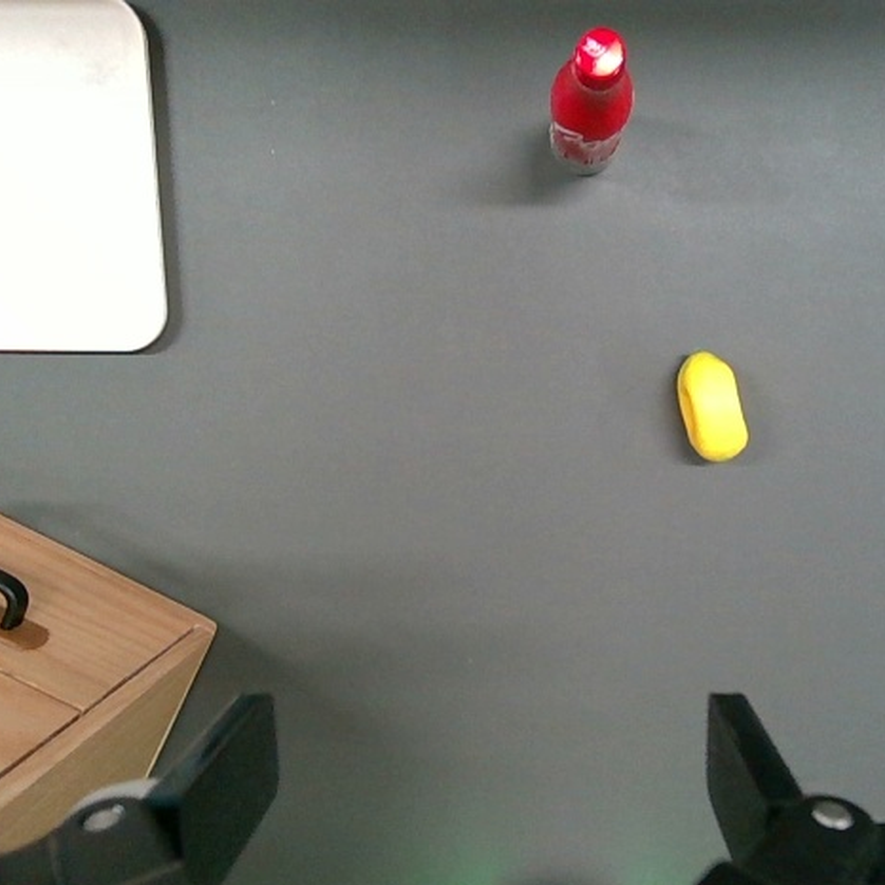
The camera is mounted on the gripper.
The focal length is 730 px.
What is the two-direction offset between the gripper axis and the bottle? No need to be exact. 4 centimeters right, then 22 centimeters up.
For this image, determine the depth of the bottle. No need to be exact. 40 centimeters.
